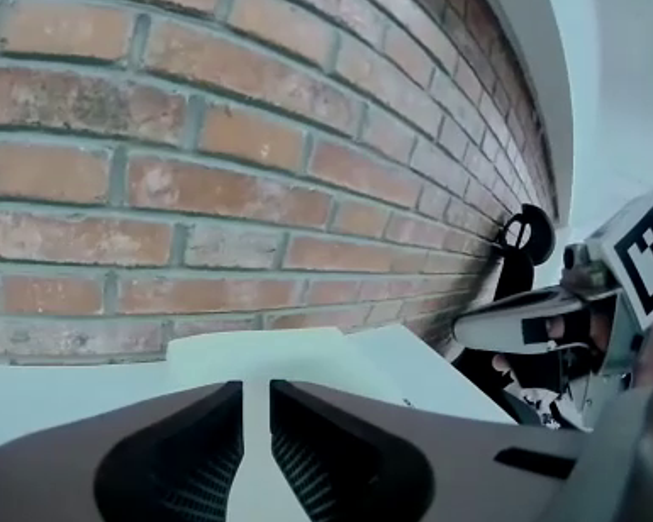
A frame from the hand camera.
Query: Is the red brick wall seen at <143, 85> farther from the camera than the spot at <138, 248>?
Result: No.
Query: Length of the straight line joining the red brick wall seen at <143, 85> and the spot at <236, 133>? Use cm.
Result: Just about 9.1cm.
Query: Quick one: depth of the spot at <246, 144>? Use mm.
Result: 222mm.
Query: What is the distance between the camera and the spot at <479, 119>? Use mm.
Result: The camera is 479mm from the spot at <479, 119>.
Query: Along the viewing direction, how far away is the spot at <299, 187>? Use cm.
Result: Looks like 28.1cm.
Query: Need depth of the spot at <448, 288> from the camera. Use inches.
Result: 29.6in.
